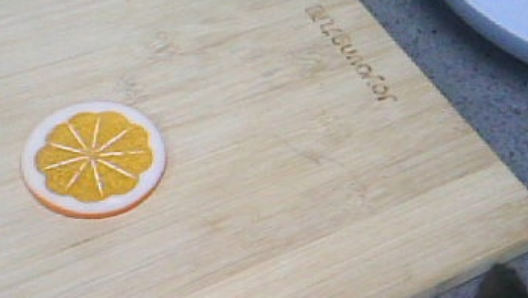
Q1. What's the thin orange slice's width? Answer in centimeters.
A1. 5.6 cm

